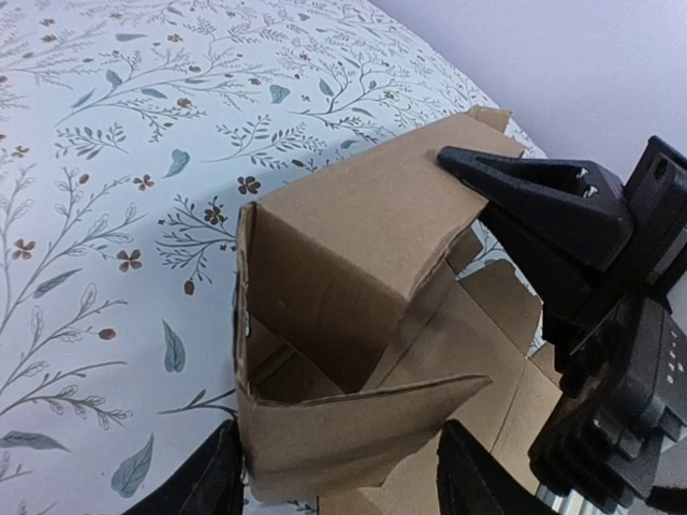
offset from gripper axis to the box at 363,343 (metres; positive means right and up): 0.006, 0.027
end effector to the box at 363,343 axial (metres): 0.011
